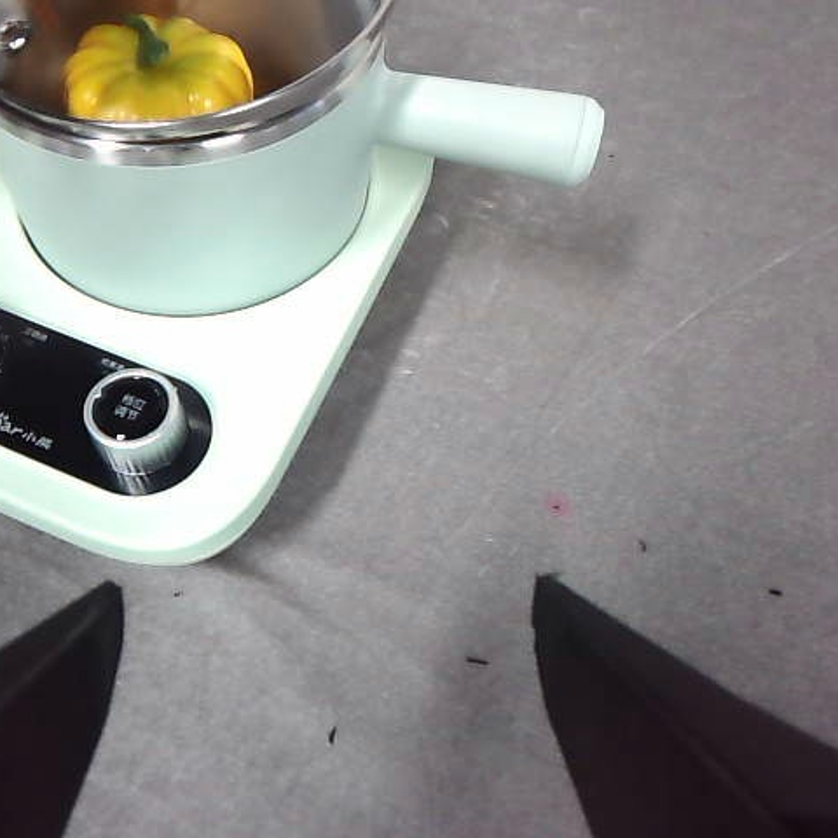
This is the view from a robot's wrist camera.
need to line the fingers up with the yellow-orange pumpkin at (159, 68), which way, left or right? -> Confirmed: left.
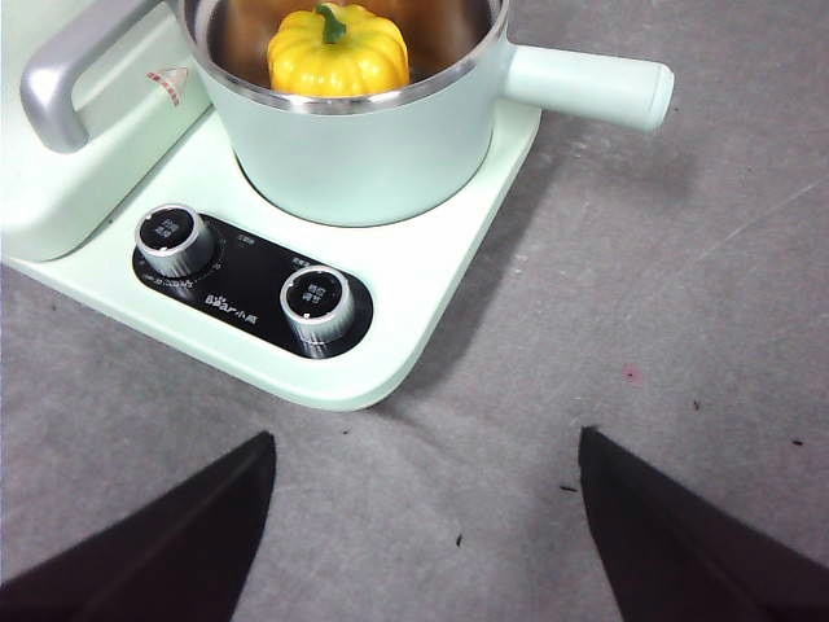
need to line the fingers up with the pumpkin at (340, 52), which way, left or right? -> Confirmed: left.
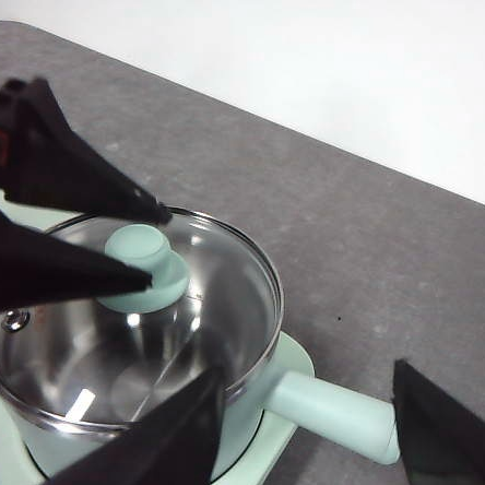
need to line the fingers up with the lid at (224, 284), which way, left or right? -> Confirmed: left.
